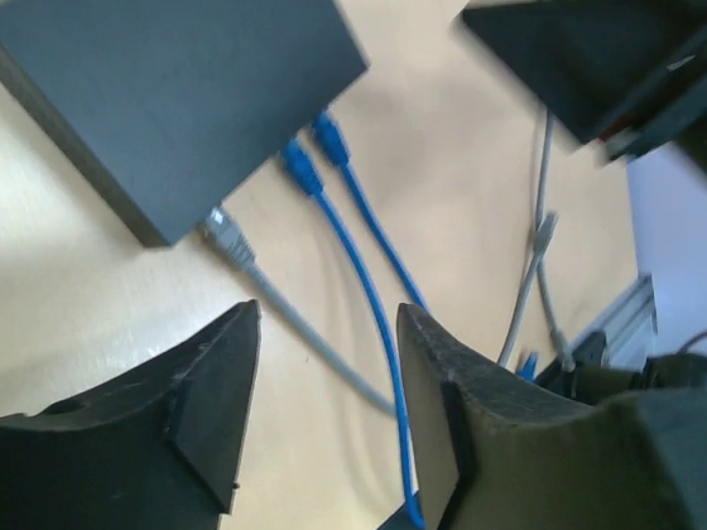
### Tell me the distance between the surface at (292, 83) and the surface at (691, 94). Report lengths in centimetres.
I'd say 16.7 cm.

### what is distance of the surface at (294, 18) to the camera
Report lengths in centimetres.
Close to 23.8 cm.

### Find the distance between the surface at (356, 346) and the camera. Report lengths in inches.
The camera is 11.8 in from the surface at (356, 346).

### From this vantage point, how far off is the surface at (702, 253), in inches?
Somewhere near 25.7 in.

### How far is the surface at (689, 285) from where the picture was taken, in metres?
About 0.673 m.

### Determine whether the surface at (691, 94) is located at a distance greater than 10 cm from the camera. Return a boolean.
True

